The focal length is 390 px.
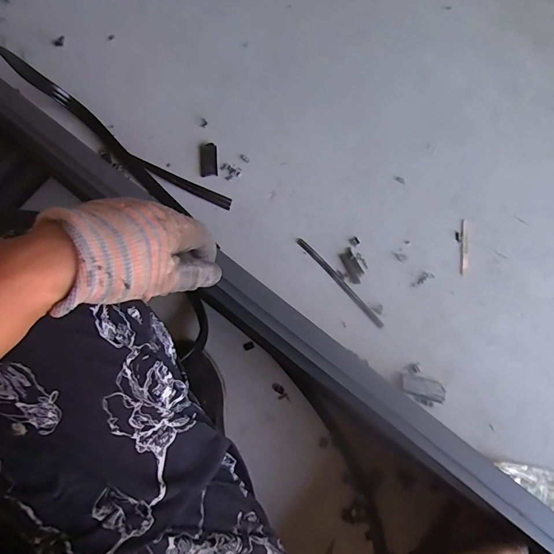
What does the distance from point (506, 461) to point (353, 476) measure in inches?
10.18

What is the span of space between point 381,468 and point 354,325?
9.37 inches

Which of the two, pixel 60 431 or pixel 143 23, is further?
pixel 143 23

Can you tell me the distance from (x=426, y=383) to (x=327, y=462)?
0.716 ft

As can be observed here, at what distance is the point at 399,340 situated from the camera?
0.703 metres

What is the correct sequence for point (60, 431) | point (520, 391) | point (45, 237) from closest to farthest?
point (45, 237)
point (60, 431)
point (520, 391)

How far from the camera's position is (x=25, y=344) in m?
0.252

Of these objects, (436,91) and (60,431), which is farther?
(436,91)

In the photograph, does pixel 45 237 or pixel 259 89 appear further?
pixel 259 89

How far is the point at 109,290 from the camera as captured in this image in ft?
0.787

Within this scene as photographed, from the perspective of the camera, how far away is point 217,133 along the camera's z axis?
784mm

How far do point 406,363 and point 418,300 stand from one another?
0.387ft

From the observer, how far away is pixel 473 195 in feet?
2.474

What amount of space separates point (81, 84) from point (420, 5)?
74.6 centimetres

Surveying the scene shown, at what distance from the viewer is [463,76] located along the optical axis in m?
0.804

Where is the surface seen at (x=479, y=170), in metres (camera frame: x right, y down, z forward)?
(0.400, -0.209, 0.763)

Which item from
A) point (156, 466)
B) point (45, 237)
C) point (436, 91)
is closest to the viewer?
point (45, 237)

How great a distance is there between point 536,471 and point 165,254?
725 millimetres

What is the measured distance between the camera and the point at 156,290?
0.268 metres

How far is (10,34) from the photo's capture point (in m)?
0.854

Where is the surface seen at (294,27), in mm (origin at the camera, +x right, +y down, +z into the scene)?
(38, -542, 841)

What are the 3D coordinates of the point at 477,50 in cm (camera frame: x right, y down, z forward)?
(42.5, -48.1, 82.1)

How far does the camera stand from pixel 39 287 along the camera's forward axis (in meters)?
0.215
